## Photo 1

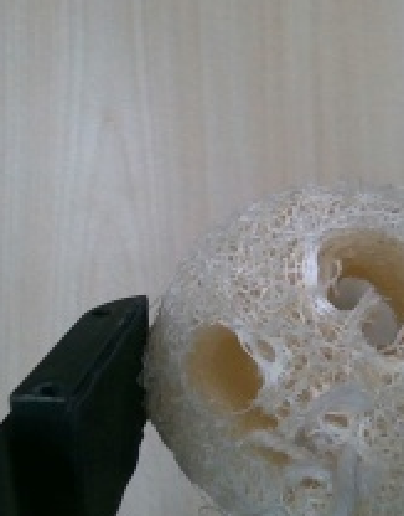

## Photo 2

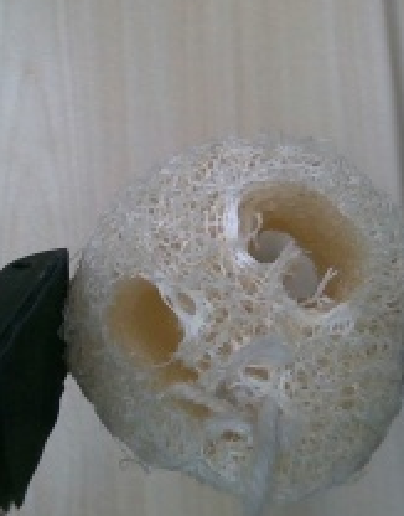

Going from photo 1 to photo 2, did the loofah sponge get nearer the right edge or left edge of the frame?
left edge
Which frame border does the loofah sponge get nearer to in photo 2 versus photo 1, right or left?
left
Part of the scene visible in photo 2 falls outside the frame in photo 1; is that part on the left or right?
right
